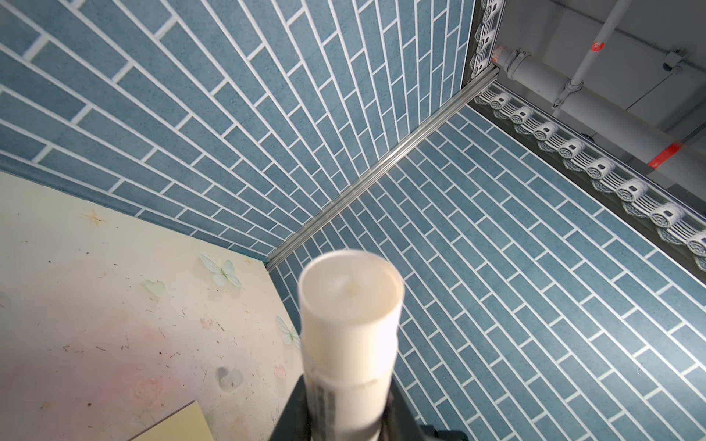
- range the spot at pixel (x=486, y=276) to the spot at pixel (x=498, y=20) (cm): 64
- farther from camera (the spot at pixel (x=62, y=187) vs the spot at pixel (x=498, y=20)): spot at pixel (x=498, y=20)
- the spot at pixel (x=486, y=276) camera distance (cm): 65
